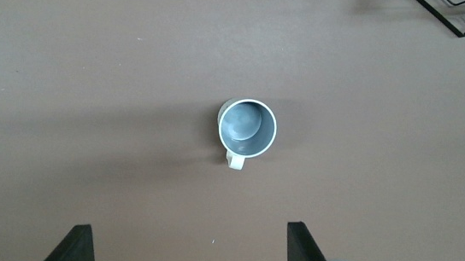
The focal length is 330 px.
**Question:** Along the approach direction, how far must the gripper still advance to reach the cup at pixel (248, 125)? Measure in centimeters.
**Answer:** Approximately 39.4 cm.

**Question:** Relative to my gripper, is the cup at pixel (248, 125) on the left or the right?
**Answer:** Right.

